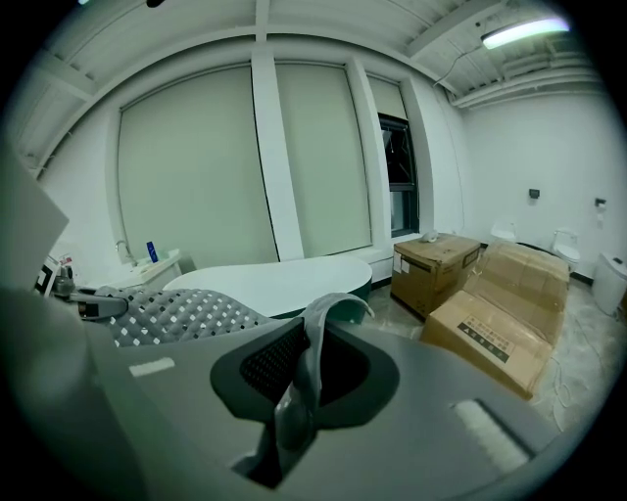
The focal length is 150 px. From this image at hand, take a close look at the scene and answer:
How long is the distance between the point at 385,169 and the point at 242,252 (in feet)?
4.767

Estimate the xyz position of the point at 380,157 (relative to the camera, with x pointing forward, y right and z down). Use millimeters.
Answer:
(1097, 603, -781)

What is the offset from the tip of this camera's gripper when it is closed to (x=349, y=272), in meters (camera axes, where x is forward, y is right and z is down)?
(0.920, 0.279, 0.131)

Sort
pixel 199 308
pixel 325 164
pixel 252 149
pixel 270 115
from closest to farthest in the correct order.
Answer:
pixel 199 308 < pixel 270 115 < pixel 252 149 < pixel 325 164

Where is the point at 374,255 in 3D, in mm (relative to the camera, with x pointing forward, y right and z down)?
(1334, 603, 86)

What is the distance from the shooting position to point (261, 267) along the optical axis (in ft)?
3.497

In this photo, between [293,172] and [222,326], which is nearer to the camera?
[222,326]

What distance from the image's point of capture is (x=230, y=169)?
1028 mm

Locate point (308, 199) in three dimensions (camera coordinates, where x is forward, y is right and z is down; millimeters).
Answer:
(1222, -26, -407)

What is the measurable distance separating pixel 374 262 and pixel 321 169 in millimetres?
985

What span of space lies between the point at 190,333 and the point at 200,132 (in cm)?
147.2

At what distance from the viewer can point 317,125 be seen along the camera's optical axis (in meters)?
1.075

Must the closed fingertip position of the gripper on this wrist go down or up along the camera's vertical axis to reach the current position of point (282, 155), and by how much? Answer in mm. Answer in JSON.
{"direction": "up", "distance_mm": 725}

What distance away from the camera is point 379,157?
109.7 centimetres

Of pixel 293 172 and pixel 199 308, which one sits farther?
pixel 293 172

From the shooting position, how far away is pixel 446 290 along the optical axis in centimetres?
77.5

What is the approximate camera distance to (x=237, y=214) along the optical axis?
3.715ft

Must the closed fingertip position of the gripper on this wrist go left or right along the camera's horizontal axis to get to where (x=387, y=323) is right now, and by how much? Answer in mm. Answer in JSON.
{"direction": "right", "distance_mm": 592}

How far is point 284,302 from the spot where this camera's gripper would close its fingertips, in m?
1.097

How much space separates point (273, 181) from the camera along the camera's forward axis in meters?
1.005

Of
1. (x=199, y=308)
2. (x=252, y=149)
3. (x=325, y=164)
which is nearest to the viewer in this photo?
(x=199, y=308)

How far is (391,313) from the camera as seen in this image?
1.066m

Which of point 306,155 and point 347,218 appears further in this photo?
point 347,218

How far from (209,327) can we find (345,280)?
91.2 cm

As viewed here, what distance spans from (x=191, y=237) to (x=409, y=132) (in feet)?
8.368

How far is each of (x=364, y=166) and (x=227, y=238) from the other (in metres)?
1.401

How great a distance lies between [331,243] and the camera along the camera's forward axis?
53.98 inches
